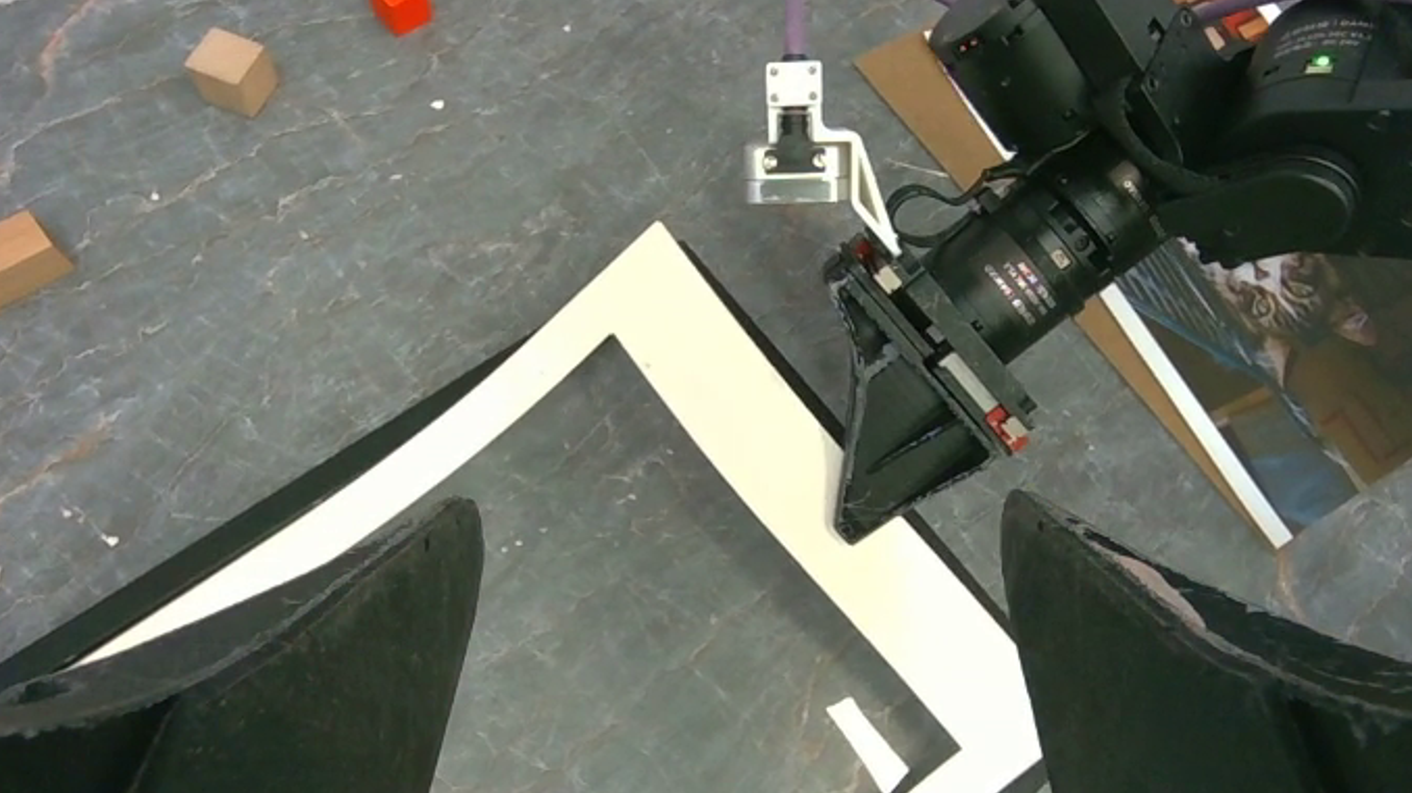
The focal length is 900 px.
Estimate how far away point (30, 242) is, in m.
0.430
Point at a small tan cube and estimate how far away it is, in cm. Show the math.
Location: (230, 65)
Opposite edges: (215, 105), (248, 39)
Apparent size = sqrt((248 - 215)^2 + (105 - 39)^2) = 74 px
Real size: about 4.0 cm
Depth = focal length * real size / apparent size = 900 * 4.0 / 74 = 48.6 cm
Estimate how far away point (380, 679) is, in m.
0.108
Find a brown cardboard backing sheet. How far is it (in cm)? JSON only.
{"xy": [902, 71], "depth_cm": 59.7}
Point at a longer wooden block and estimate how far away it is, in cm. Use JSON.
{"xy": [3, 263], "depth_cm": 42.5}
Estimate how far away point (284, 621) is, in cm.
9.2
